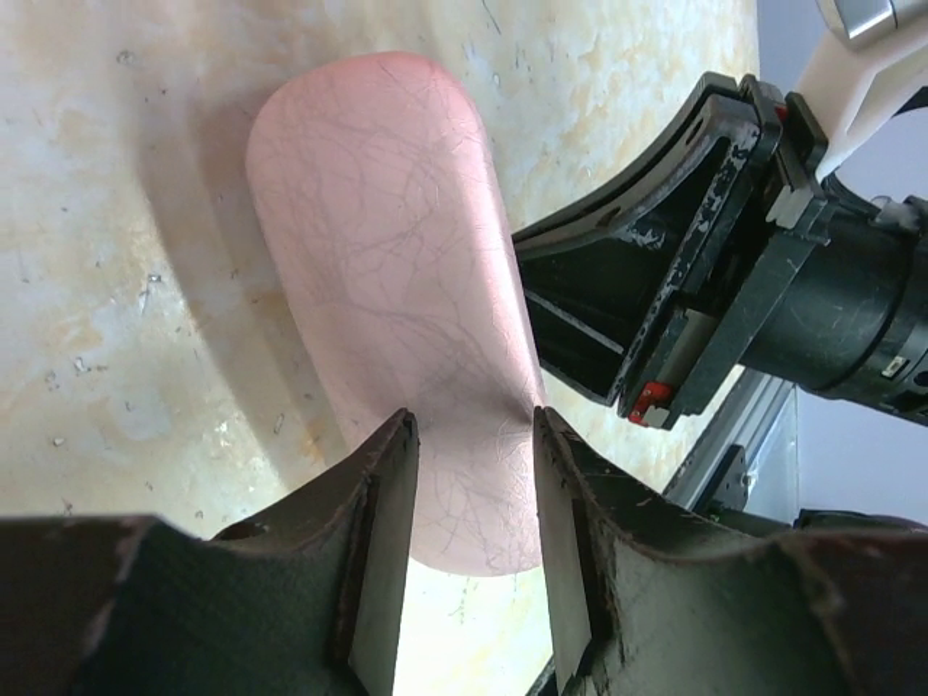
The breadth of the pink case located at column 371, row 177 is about 6.2 cm.
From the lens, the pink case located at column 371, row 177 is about 14.2 cm away.
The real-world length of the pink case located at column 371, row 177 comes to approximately 15.1 cm.
